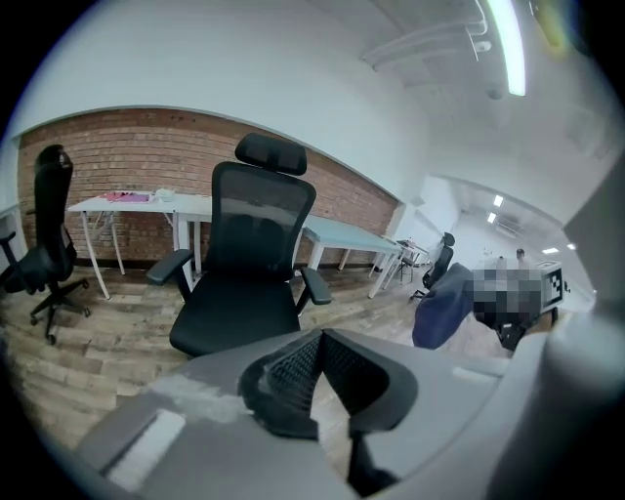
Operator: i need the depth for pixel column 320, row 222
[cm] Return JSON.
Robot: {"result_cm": 137.3}
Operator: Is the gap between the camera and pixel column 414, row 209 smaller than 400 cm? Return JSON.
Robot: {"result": true}
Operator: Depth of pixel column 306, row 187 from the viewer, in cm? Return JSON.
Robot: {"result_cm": 70.5}
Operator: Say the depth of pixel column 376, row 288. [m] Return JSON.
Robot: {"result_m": 1.753}
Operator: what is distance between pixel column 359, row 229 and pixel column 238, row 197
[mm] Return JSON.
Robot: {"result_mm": 1470}
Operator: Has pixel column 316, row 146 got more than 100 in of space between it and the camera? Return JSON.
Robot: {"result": false}
